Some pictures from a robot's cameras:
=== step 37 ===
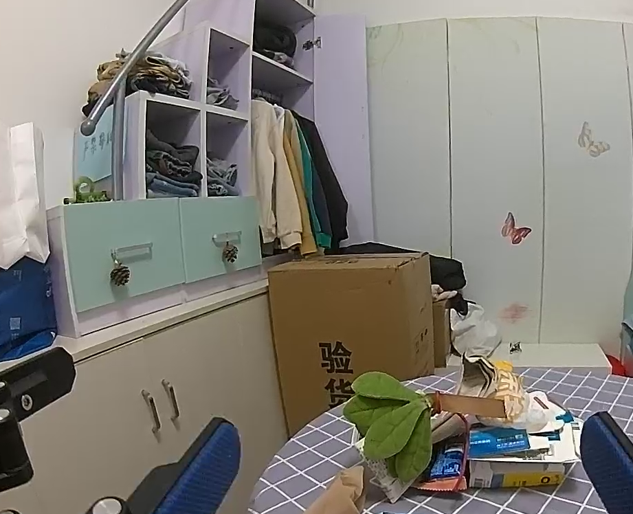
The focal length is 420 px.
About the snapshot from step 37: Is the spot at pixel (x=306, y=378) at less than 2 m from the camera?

yes

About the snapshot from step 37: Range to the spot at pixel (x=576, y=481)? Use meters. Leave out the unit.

0.31

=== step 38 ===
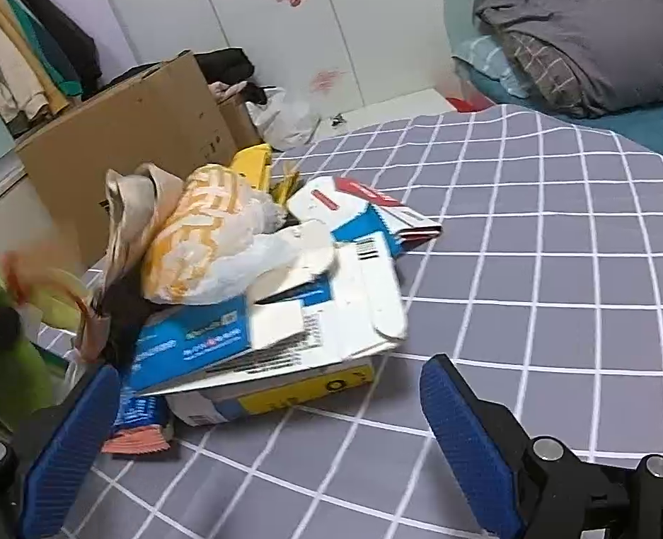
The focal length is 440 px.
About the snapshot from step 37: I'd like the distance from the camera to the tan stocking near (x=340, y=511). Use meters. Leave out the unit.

0.30

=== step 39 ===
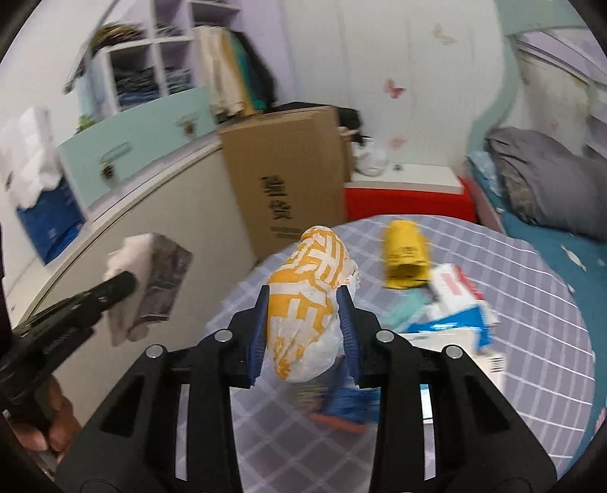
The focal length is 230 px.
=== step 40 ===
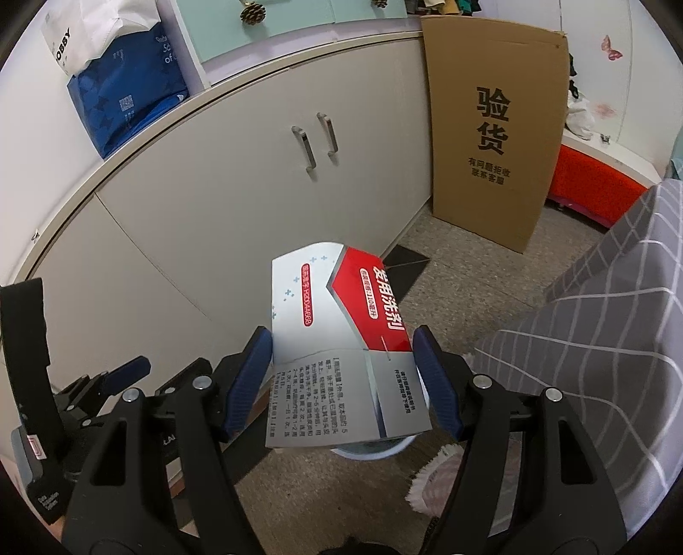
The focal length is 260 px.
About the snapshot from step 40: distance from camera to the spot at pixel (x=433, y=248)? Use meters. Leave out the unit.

1.00

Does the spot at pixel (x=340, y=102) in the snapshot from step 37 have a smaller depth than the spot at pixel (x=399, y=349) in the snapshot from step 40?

no

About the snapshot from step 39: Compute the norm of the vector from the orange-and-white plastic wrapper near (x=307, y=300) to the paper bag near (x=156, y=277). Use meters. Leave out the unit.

0.17

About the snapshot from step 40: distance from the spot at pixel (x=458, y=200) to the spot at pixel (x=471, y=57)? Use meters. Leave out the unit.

0.56

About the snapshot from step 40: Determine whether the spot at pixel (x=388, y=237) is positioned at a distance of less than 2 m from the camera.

yes

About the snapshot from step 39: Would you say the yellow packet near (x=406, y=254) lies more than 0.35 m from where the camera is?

no

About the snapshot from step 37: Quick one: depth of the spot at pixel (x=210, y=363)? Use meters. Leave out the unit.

1.11

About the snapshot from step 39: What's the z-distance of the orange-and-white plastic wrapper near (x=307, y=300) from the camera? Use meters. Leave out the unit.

0.11

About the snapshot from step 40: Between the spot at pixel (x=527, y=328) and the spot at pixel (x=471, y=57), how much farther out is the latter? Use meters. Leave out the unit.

0.29

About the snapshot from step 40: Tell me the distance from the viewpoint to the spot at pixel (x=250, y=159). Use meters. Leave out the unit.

0.41

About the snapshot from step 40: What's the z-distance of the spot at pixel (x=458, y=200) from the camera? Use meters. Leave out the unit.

0.94

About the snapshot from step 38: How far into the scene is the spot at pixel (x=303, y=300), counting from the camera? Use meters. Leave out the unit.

0.17

